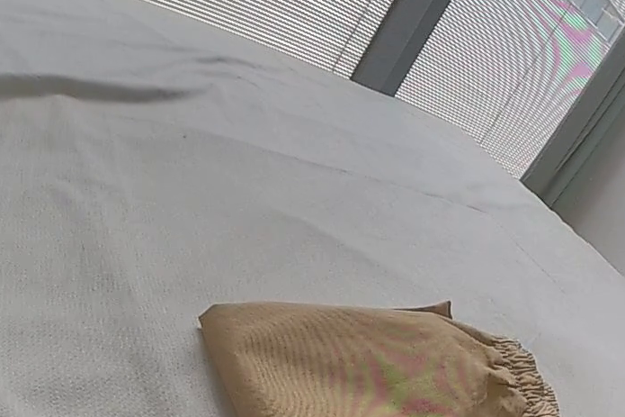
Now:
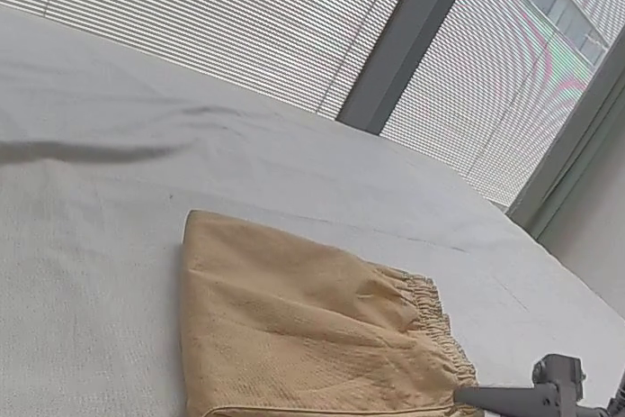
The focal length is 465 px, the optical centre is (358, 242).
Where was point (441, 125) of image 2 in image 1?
[454, 95]
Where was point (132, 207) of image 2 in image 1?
[144, 148]
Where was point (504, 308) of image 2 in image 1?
[520, 270]
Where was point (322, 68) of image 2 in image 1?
[333, 36]
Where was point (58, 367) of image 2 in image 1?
[63, 297]
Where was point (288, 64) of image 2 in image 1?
[296, 30]
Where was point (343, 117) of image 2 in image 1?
[356, 79]
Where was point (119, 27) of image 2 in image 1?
out of view
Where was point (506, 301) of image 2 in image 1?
[523, 264]
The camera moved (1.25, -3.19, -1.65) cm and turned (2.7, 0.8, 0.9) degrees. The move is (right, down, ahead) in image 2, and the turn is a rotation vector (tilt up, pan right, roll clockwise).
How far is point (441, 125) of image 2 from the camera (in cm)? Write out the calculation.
Match in image 1: (454, 95)
Lens distortion: small
With the camera's turn undone = (454, 95) rotated by (-2.7, -0.8, -0.9) degrees = (444, 118)
Disparity in y = 118 - 125 = -7 px, too small to triangulate
Depth by eye: about 165.9 cm
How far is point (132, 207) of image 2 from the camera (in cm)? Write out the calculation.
Match in image 1: (144, 148)
Lens distortion: too large to triangulate
Depth by eye: about 43.1 cm
